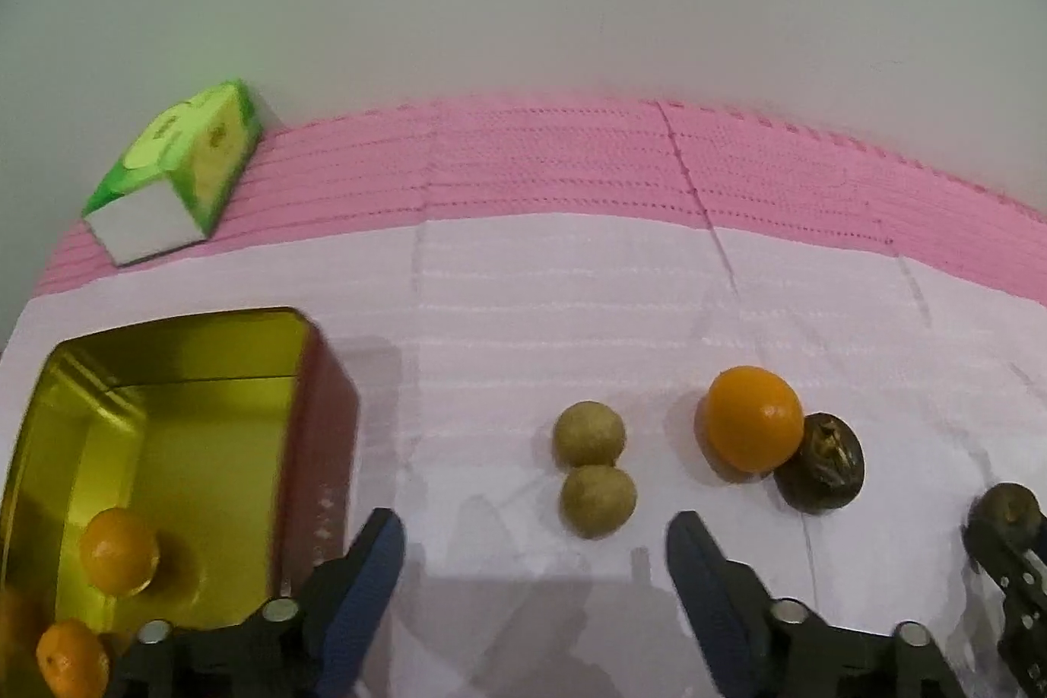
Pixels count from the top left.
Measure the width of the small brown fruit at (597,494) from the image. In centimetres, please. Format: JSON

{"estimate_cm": 2.4}

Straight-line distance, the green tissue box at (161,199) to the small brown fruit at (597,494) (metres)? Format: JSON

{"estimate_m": 0.292}

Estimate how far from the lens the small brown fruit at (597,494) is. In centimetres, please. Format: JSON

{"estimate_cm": 14.3}

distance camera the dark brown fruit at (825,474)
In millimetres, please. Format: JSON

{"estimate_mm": 146}

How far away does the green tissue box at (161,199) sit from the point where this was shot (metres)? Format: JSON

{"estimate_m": 0.199}

